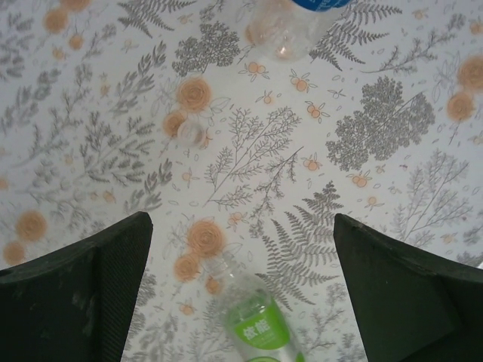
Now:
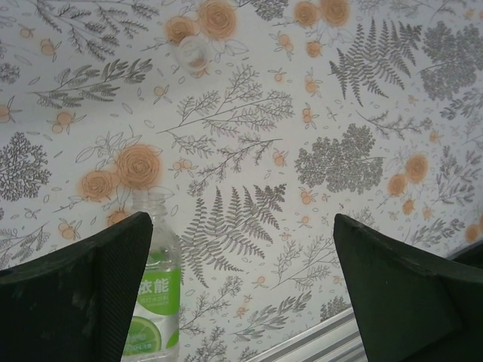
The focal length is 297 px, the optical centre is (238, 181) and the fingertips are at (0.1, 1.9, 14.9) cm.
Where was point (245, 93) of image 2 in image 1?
[248, 132]
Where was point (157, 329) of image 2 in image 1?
[278, 360]
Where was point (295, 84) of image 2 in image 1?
[286, 94]
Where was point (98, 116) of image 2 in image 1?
[159, 220]
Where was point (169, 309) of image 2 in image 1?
[280, 342]
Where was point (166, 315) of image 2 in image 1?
[280, 347]
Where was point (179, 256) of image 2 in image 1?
[273, 291]
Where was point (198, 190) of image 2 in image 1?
[259, 230]
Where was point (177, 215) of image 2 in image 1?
[254, 258]
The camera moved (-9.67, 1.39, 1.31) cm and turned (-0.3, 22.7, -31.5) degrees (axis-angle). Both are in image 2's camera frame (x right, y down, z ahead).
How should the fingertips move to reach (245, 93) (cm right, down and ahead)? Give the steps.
Same point in image 1: (248, 132)
Lens distortion: small
Without the rotation = (248, 132) rotated by (0.3, -22.7, 31.5) degrees = (159, 108)
Shift in x = 159 - 245 = -86 px
Pixels from centre = 159 - 238 = -79 px
Depth = (focal length * move right - pixels from centre * move ahead) / shift = (297 * (-9.67) - (-79) * 1.31) / (-86) = (-2871.99 - (-103.49)) / (-86) = -2768.5 / (-86) = 32.2 cm
Right of the camera ≈ 0.8 cm
Down from the camera ≈ -9.7 cm
Offset = (right, down, depth) - fingertips = (0.8, -9.7, 32.2) - (0.1, 1.9, 14.9) = (0.7, -11.6, 17.3) cm
Between the fingers? no
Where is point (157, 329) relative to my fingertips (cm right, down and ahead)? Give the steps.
Same point in image 1: (278, 360)
Lens distortion: small
Without the rotation = (278, 360) rotated by (0.3, -22.7, 31.5) degrees = (54, 335)
Shift in x = 54 - 157 = -103 px
Pixels from centre = 54 - 238 = -184 px
Depth = (focal length * move right - pixels from centre * move ahead) / shift = (297 * (-9.67) - (-184) * 1.31) / (-103) = (-2871.99 - (-241.04)) / (-103) = -2630.95 / (-103) = 25.5 cm
Right of the camera ≈ -7.1 cm
Down from the camera ≈ 12.8 cm
Offset = (right, down, depth) - fingertips = (-7.1, 12.8, 25.5) - (0.1, 1.9, 14.9) = (-7.2, 10.9, 10.6) cm
Between the fingers? no
